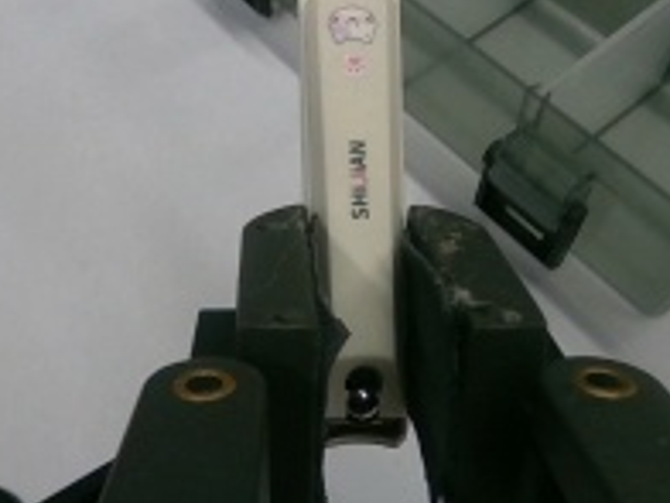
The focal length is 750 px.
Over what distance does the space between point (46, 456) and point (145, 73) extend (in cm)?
11.7

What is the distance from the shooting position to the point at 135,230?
197mm

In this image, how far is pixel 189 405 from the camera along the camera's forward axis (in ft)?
0.23

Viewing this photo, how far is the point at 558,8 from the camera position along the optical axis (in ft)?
0.76

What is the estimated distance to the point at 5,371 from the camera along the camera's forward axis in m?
0.18

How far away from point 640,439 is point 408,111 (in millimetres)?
154

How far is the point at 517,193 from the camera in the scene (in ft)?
0.57

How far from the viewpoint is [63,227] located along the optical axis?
0.20 metres

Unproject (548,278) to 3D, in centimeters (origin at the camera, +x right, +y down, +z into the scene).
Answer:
(5.3, 0.7, 18.7)

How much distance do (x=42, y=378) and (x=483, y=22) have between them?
0.16m

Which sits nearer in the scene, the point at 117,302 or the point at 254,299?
the point at 254,299

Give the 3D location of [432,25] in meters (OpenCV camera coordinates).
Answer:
(0.022, -0.051, 0.174)

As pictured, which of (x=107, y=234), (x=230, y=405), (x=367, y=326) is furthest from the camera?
(x=107, y=234)

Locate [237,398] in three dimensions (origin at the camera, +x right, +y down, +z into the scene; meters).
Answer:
(-0.009, 0.014, 0.071)

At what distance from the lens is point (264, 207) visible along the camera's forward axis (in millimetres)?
200

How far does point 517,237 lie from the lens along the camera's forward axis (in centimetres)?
18.6

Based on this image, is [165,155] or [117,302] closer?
[117,302]

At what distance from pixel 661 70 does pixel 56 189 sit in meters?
0.17

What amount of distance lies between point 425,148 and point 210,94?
0.215 ft

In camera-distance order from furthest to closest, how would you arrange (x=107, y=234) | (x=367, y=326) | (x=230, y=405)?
1. (x=107, y=234)
2. (x=367, y=326)
3. (x=230, y=405)

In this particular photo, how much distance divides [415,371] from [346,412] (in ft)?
0.04

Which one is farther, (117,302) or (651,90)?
(651,90)

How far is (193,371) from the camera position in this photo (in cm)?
7.5
